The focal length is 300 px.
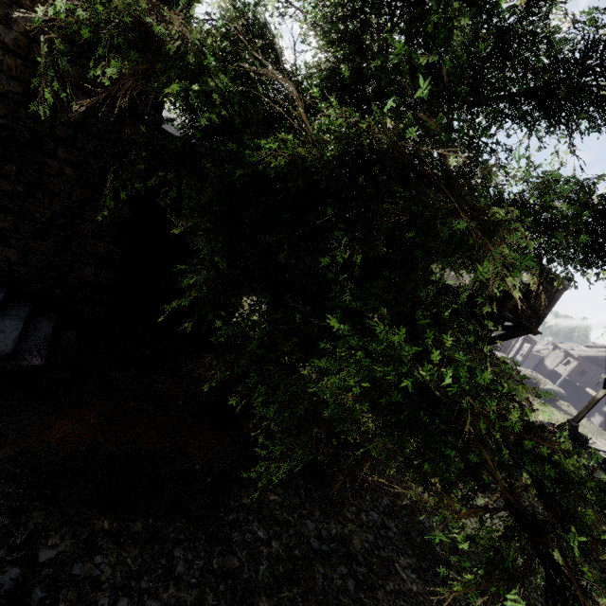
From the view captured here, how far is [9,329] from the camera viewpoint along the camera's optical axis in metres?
7.07

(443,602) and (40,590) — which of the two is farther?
(443,602)

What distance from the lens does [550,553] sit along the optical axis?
174 centimetres

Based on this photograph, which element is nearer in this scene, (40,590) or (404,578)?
(40,590)

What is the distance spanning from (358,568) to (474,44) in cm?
949

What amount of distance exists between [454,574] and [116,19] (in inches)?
485

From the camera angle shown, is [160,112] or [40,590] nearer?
[40,590]

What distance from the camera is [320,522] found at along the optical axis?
7.21 meters

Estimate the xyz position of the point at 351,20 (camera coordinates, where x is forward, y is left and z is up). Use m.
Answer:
(4.00, -0.64, 3.73)

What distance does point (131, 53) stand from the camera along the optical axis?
2979 mm

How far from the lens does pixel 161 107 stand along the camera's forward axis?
759 centimetres

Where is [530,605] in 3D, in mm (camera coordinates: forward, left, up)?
(8016, -6024, -8003)

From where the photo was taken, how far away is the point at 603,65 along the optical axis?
383 cm

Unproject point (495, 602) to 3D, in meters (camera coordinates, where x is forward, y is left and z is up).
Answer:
(7.48, -4.75, -7.39)

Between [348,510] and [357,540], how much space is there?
73cm

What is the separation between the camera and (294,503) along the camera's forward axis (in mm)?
7297

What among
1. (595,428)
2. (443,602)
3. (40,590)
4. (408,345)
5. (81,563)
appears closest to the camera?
(408,345)

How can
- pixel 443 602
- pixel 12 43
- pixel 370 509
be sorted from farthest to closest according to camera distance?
pixel 370 509
pixel 443 602
pixel 12 43

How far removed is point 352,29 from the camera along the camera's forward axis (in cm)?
400

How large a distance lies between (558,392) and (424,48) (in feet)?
138

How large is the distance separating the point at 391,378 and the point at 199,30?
3824 mm

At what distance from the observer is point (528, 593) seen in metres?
8.40

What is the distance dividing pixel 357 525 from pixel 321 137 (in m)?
8.76
